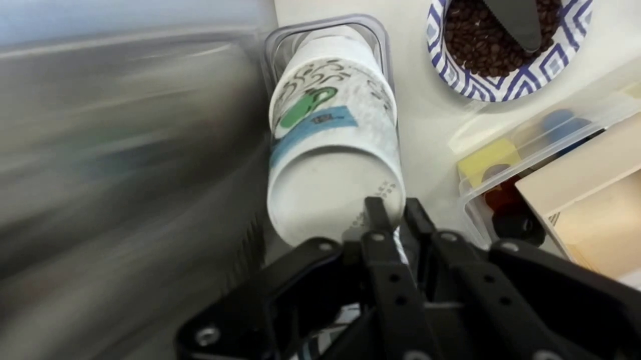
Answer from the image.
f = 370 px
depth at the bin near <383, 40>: 30.1 cm
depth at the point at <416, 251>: 14.2 cm
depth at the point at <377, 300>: 8.9 cm
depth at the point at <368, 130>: 16.7 cm
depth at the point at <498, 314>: 8.3 cm
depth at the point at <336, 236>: 17.1 cm
